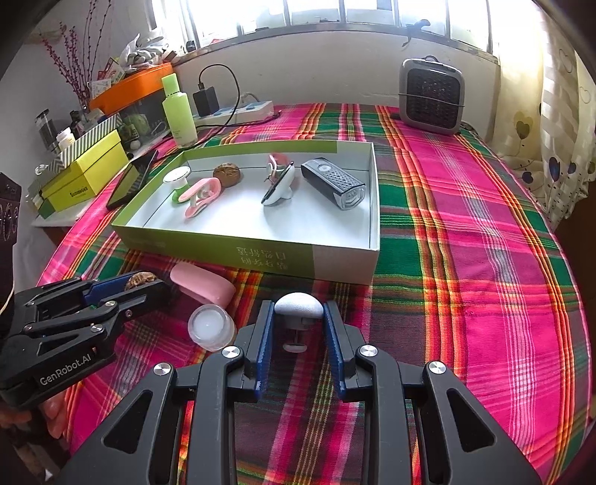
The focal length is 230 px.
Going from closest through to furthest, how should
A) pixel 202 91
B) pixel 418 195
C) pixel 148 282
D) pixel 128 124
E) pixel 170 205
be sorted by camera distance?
pixel 148 282 < pixel 418 195 < pixel 170 205 < pixel 202 91 < pixel 128 124

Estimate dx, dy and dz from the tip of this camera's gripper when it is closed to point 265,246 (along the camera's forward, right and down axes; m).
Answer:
(0.008, -0.020, -0.039)

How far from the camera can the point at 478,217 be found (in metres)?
0.173

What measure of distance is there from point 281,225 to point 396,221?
0.097m

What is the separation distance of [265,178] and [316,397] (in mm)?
214

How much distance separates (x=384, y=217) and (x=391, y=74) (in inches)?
19.76

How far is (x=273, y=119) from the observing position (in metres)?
0.403

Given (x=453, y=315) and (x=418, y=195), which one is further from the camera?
(x=418, y=195)

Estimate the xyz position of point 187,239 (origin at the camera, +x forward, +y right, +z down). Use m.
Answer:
(0.153, -0.079, -0.008)

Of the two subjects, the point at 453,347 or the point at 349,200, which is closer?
the point at 453,347

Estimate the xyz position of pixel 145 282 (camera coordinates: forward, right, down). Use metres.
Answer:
(0.131, -0.103, 0.022)

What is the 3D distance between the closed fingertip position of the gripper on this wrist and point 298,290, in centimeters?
2.3

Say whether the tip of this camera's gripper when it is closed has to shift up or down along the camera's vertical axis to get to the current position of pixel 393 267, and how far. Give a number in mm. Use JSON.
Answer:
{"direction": "up", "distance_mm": 25}

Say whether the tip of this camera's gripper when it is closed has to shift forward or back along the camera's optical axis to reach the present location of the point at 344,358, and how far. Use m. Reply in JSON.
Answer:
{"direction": "back", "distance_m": 0.056}

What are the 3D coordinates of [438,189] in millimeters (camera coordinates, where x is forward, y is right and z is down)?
(204, 152, -65)

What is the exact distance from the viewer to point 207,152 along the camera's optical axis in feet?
0.846

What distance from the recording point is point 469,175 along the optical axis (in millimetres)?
219

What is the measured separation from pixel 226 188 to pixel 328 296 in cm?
17.0

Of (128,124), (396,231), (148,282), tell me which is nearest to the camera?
(148,282)

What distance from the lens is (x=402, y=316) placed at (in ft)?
0.419

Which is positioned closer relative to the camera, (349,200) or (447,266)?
(447,266)

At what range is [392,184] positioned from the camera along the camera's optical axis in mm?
216

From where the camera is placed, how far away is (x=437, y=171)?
225 millimetres

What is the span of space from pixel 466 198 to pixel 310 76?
50.7cm

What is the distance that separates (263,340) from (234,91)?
0.682 meters

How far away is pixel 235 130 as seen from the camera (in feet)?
1.261

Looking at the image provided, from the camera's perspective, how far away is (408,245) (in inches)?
6.38
